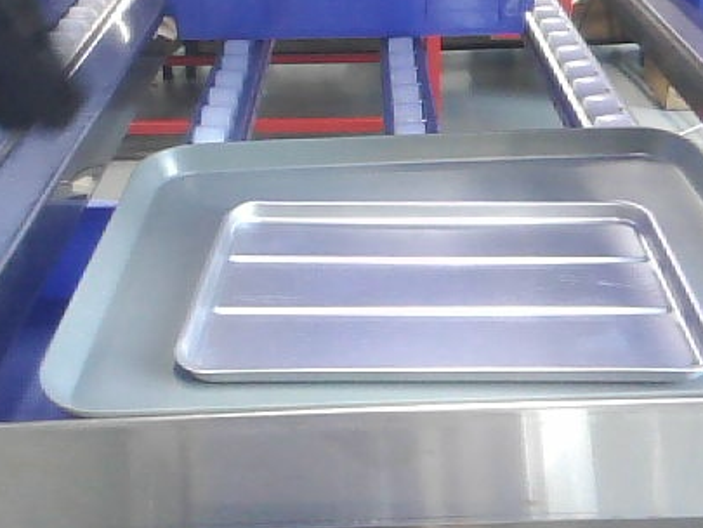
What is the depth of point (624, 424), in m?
0.337
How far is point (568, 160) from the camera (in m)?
0.548
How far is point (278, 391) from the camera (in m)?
0.368
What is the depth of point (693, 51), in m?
0.682
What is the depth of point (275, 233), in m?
0.485
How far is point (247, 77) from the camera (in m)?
0.747
